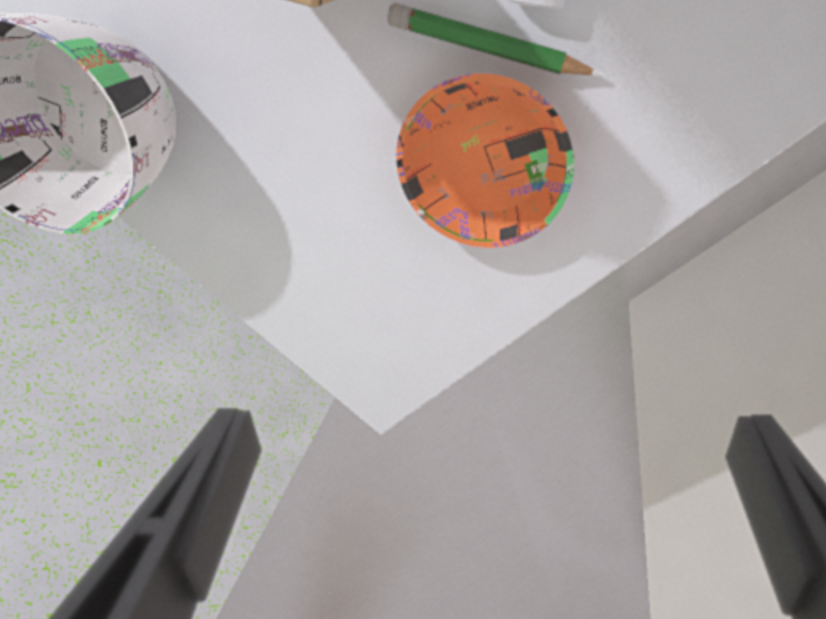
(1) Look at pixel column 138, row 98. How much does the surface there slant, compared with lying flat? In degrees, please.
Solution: 82°
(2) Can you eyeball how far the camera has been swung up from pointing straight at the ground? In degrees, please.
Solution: 35°
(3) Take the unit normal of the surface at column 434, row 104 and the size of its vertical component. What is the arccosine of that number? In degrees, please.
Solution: 55°
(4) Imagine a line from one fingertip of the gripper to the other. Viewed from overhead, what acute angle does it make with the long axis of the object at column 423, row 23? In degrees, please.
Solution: 14°
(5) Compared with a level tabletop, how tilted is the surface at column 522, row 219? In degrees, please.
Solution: 56°
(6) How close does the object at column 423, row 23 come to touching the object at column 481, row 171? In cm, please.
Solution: 1.0 centimeters
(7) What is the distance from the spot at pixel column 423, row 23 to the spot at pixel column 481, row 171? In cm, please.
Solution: 7.8 centimeters
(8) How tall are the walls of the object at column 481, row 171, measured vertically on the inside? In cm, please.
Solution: 1.6 centimeters
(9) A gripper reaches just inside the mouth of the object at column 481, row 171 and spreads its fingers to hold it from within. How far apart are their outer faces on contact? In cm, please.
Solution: 8.3 centimeters
